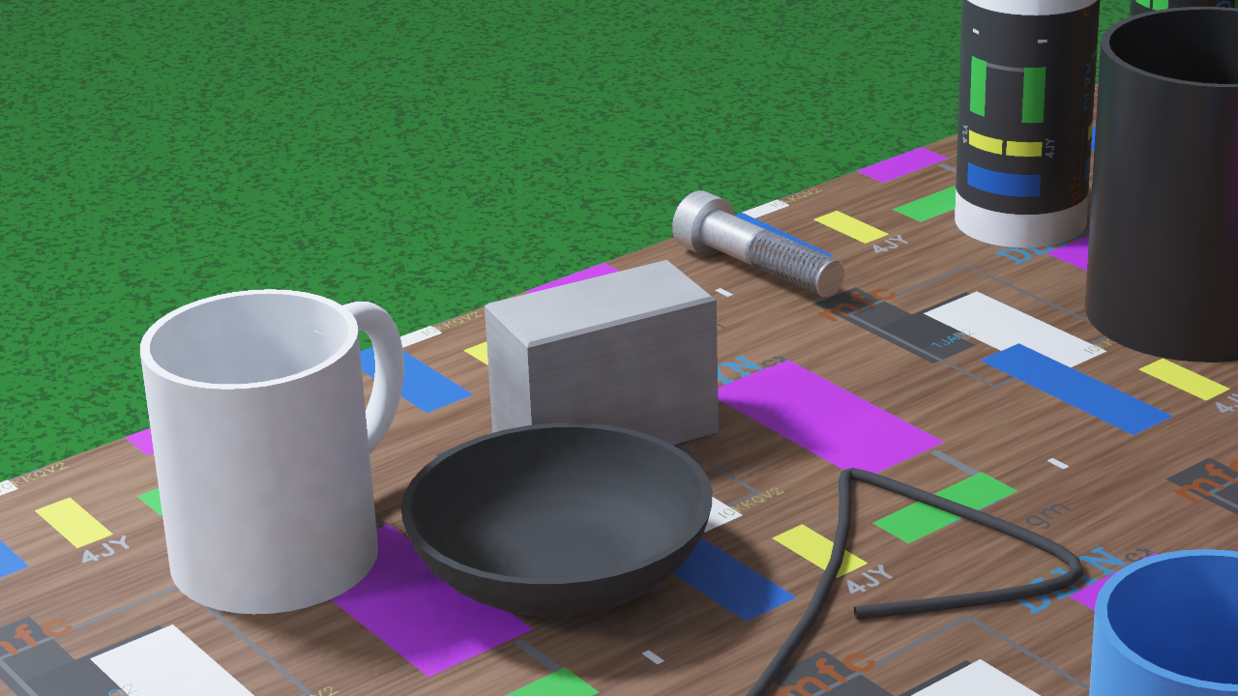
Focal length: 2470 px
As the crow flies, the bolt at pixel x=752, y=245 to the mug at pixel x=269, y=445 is 28.6 centimetres.
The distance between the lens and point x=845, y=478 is 85.1 centimetres.
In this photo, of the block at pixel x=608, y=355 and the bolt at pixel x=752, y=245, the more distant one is the bolt.
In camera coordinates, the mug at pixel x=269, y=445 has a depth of 76.8 centimetres.
